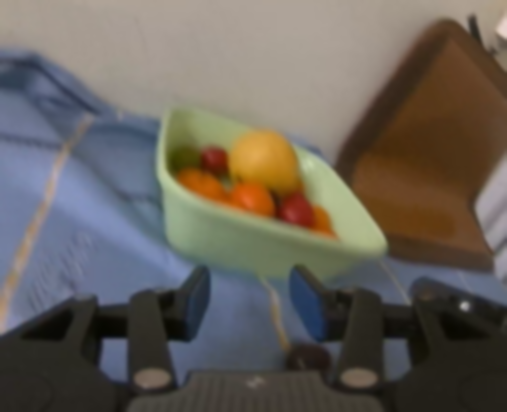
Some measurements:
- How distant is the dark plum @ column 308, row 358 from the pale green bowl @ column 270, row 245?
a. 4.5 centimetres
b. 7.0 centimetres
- b
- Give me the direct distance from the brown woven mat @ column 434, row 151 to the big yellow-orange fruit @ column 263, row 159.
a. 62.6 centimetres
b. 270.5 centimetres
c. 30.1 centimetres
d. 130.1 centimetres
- c
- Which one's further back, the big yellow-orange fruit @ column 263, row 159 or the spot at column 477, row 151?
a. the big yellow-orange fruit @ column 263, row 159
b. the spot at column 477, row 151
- b
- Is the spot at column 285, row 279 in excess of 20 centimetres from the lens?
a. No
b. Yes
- b
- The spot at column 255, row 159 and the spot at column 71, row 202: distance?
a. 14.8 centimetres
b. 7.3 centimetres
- a
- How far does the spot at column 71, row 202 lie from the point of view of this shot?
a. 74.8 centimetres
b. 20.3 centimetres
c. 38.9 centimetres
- b
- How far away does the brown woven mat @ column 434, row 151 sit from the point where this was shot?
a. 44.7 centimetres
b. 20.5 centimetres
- a
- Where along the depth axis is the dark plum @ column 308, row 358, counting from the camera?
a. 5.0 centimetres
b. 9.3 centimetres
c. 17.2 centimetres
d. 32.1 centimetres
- c
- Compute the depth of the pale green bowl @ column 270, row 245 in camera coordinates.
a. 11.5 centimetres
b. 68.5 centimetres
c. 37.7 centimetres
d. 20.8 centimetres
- d
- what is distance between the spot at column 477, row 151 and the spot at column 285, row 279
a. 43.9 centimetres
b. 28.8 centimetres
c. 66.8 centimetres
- a
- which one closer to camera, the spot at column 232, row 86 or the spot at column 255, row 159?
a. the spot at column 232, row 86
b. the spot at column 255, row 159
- b
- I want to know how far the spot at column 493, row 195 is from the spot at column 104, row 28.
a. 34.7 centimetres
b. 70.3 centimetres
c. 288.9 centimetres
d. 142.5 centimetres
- b
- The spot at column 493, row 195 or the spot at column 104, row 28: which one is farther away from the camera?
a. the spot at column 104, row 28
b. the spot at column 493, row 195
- b
